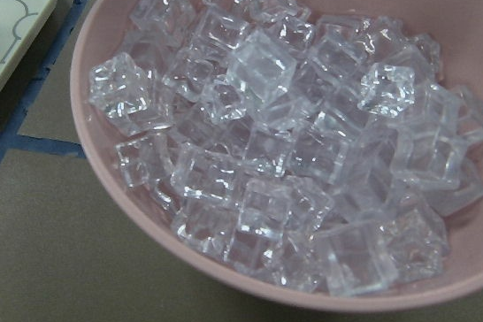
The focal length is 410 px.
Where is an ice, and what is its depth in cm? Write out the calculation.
Position in the image: (123, 91)
Endpoints: (109, 59), (142, 131)
Span in the image = sqrt((142 - 109)^2 + (131 - 59)^2) = 79 px
Actual span: about 3.4 cm
Depth = focal length * actual span / span in the image = 410 * 3.4 / 79 = 17.6 cm
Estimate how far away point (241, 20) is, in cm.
22.1
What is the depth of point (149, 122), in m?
0.178
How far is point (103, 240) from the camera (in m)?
0.219
